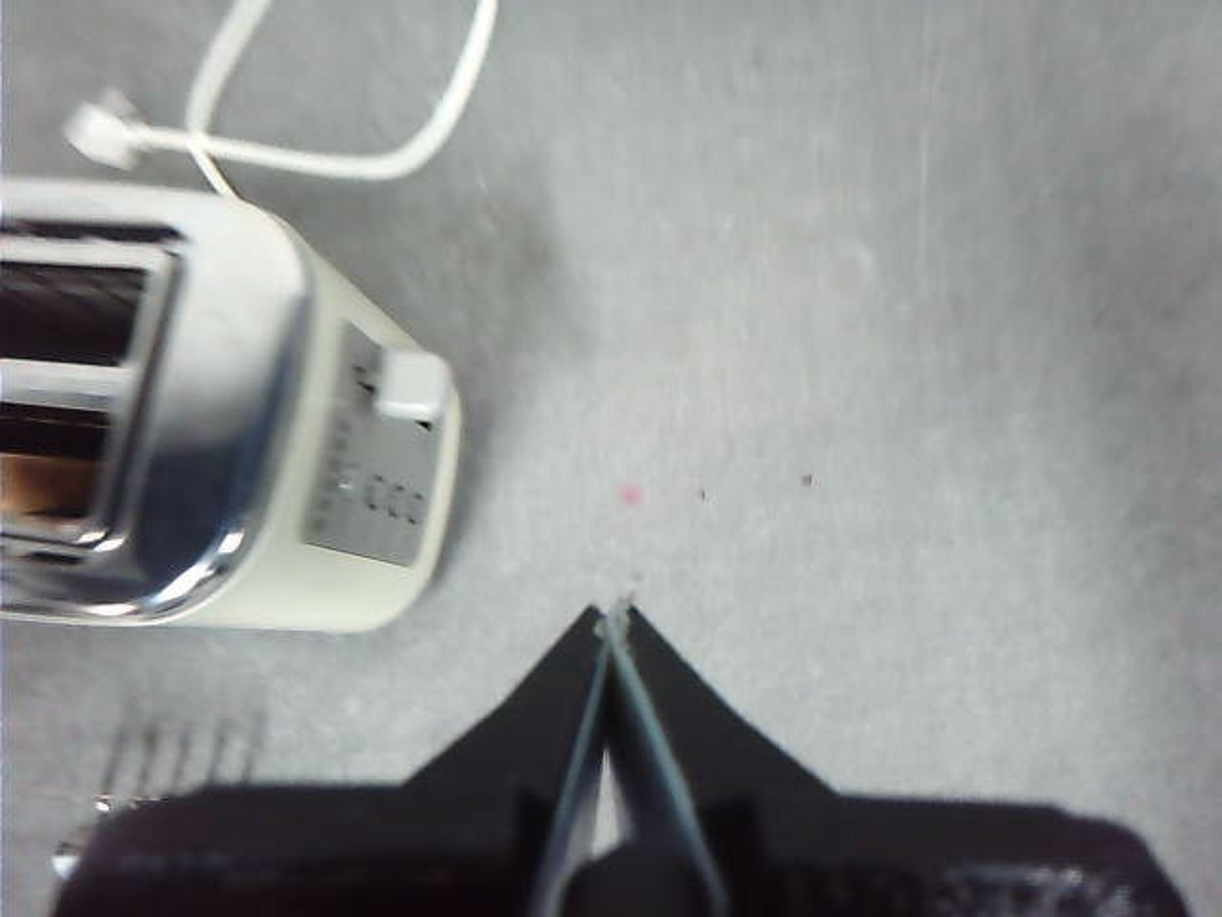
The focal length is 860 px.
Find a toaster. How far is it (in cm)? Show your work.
Position in the image: (231, 438)
Endpoints: (230, 199), (230, 625)
Span in the image = 625 − 199 = 426 px
Physical span ≈ 14.8 cm
Depth = focal length × physical span ÷ span in the image = 860 × 14.8 ÷ 426 = 29.9 cm
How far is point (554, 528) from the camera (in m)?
0.44
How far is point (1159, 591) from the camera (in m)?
0.39
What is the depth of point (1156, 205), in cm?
42.8
